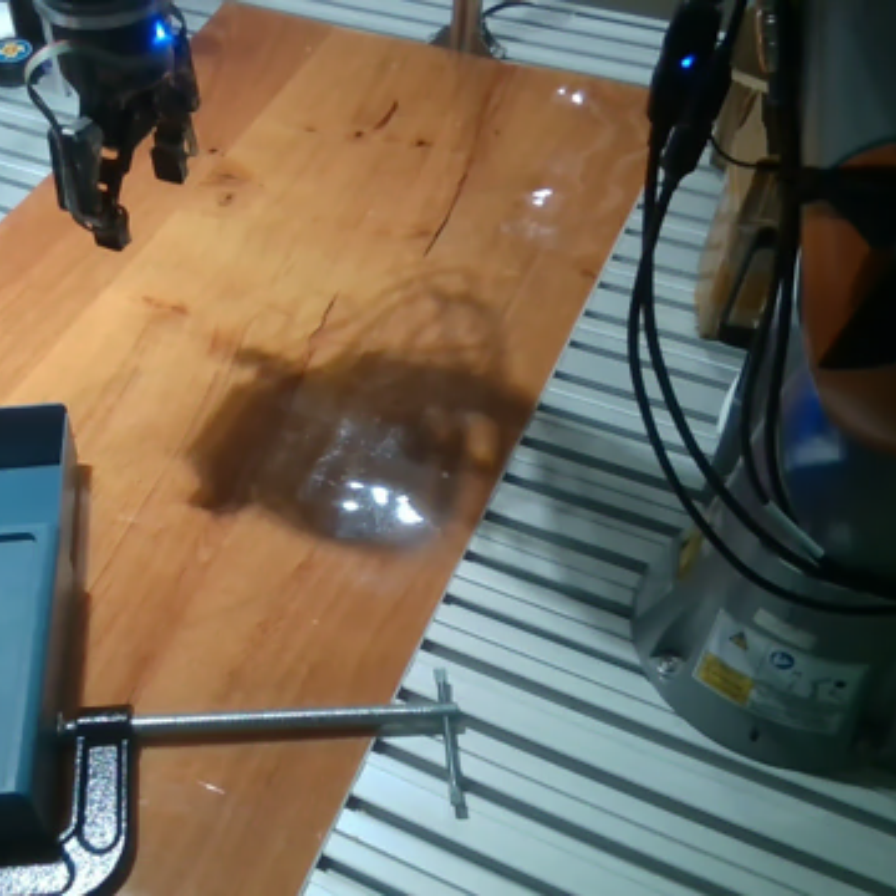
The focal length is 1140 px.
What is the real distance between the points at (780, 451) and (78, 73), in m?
0.493
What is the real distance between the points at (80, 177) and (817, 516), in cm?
49.9
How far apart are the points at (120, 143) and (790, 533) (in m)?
0.489
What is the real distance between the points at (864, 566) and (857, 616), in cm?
3.4
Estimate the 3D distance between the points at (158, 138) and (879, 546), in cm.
55.5
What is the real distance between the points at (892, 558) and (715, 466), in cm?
11.6
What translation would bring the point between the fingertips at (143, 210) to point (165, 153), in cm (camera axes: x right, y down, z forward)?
1.6, -4.5, 0.8
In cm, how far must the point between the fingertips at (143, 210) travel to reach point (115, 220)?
5.5
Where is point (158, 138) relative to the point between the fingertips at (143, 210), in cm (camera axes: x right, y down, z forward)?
1.1, -5.4, 0.1
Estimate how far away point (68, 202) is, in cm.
76.9
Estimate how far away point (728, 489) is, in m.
0.706
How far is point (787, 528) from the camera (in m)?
0.671
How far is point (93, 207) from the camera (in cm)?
76.3
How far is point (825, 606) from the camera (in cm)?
67.0
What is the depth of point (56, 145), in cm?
73.9
